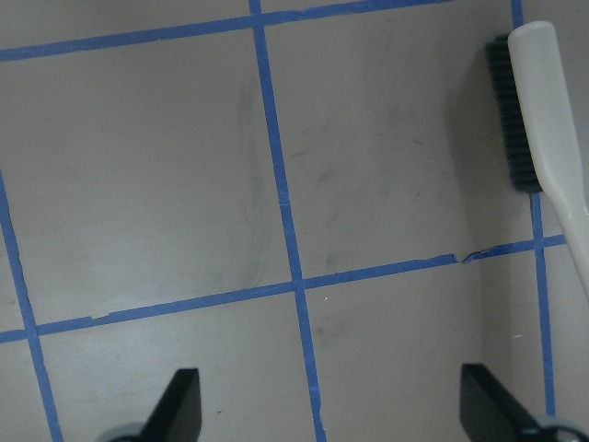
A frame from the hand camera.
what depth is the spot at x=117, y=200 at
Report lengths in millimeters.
The depth is 375 mm.

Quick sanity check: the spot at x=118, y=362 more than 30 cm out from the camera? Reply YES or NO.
YES

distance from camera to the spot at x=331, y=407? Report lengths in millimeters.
The depth is 416 mm.

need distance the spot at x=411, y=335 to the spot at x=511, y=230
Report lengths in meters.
Close to 0.139 m.

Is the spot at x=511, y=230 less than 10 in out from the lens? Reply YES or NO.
NO

